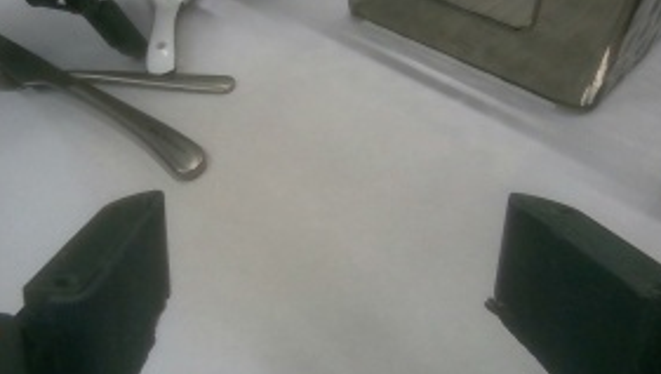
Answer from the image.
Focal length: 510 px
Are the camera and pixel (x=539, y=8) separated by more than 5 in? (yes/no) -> yes
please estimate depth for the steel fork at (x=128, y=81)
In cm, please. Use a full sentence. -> Relative to the camera, the steel fork at (x=128, y=81) sits at a depth of 28.6 cm.
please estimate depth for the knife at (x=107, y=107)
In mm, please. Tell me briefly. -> The knife at (x=107, y=107) sits 272 mm from the camera.
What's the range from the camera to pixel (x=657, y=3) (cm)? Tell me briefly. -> Measured from the camera, pixel (x=657, y=3) is 22.5 cm away.
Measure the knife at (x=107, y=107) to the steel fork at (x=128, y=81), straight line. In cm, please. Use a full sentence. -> The steel fork at (x=128, y=81) lies at a distance from the knife at (x=107, y=107) of about 2.3 cm.
